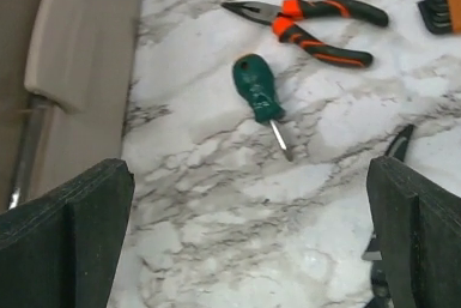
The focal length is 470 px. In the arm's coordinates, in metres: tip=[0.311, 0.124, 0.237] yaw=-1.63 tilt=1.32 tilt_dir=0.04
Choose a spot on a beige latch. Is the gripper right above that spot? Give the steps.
Beige latch: pixel (61, 55)
Spot straight below the gripper: (366, 255)
Offset right in the picture ~ -0.197 m
Offset up in the picture ~ 0.143 m
Picture right, in the arm's axes = (cos(yaw), sin(yaw)) = (cos(-1.63), sin(-1.63)) = (-0.059, -0.998)
Picture up, in the arm's axes = (-sin(yaw), cos(yaw)) = (0.998, -0.059)
Move = offset right * picture right + offset up * picture up = -0.197 * (-0.059, -0.998) + 0.143 * (0.998, -0.059) = (0.154, 0.188) m
New position = tip + move = (0.311, 0.124) + (0.154, 0.188) = (0.465, 0.312) m
Length of the move = sqrt(0.154**2 + 0.188**2) = 0.243 m
Lined up (within 0.02 m)? 0.243 >= 0.02, so no
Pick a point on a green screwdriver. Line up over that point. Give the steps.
Green screwdriver: pixel (253, 76)
Spot straight below the gripper: (366, 255)
Offset right in the picture ~ -0.074 m
Offset up in the picture ~ 0.143 m
Picture right, in the arm's axes = (cos(yaw), sin(yaw)) = (cos(-1.63), sin(-1.63)) = (-0.059, -0.998)
Picture up, in the arm's axes = (-sin(yaw), cos(yaw)) = (0.998, -0.059)
Move = offset right * picture right + offset up * picture up = -0.074 * (-0.059, -0.998) + 0.143 * (0.998, -0.059) = (0.147, 0.065) m
New position = tip + move = (0.311, 0.124) + (0.147, 0.065) = (0.458, 0.189) m
Length of the move = sqrt(0.147**2 + 0.065**2) = 0.161 m
Lined up before the move (within 0.02 m)? 0.161 >= 0.02, so no
